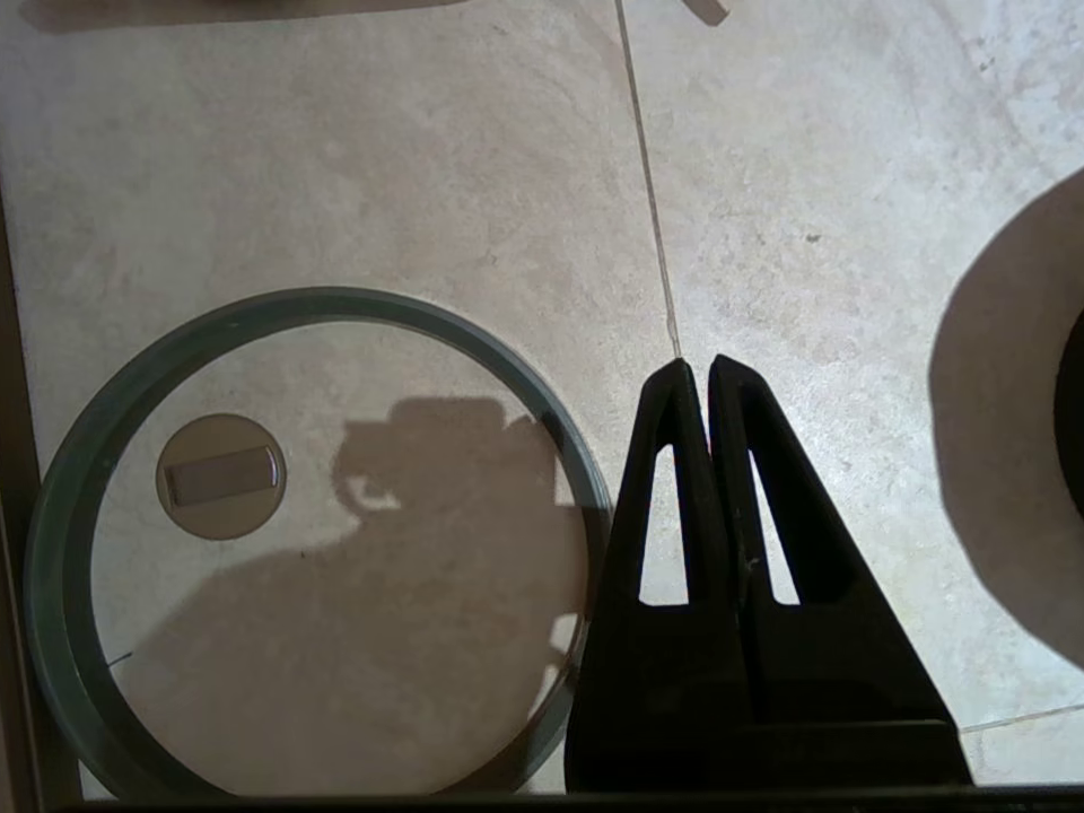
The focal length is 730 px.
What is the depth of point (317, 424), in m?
0.34
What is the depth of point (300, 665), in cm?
33.9
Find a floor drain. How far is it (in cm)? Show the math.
Pixel: (221, 461)
Edges: (156, 477), (285, 477)
Size in pixels = 285 − 156 = 129 px
Real size ≈ 5.7 cm
Distance = focal length × real size / size in pixels = 730 × 5.7 / 129 = 32.3 cm
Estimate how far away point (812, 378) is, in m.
0.36
